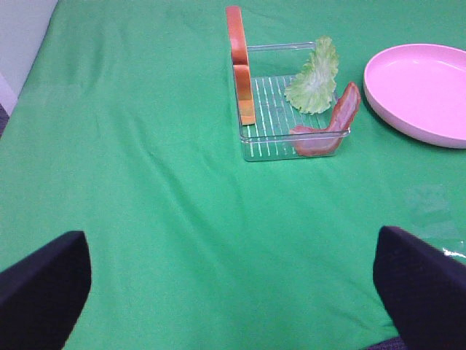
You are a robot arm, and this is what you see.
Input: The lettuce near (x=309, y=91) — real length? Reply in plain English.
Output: My estimate is 3.5in.
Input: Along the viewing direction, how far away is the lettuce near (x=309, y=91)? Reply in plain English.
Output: Its depth is about 20.7in.
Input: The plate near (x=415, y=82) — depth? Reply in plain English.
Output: Around 21.6in.
